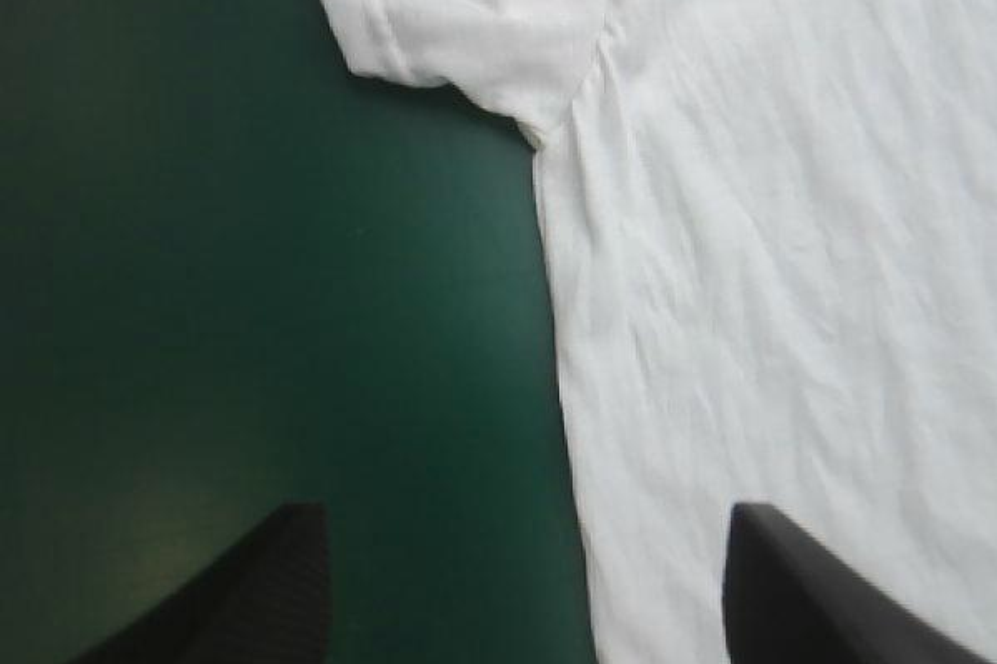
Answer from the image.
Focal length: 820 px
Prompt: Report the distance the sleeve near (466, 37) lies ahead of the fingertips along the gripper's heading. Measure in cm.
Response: 18.2

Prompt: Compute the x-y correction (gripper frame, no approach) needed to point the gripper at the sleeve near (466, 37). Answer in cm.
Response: 1.9 to the left; 7.0 up

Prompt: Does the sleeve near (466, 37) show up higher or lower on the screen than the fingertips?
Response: higher

